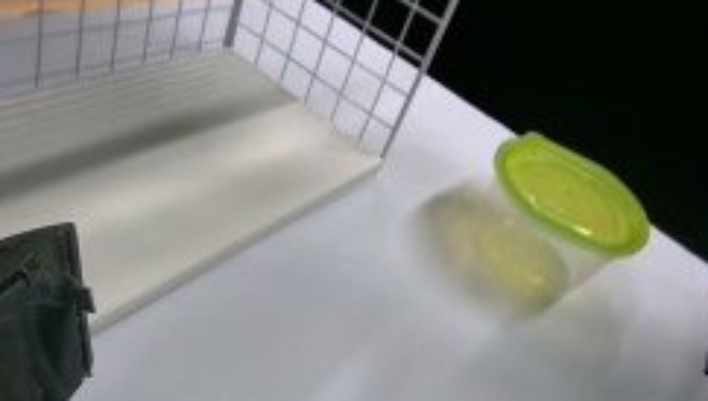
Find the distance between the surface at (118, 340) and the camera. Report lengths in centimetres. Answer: ~27.1 cm
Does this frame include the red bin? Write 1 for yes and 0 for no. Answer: 0
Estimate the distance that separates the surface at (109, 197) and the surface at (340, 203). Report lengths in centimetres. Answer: ~14.5 cm
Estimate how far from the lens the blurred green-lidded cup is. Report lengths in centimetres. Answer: ~35.9 cm
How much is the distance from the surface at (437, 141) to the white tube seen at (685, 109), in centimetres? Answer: I don't see any white tube in this image.
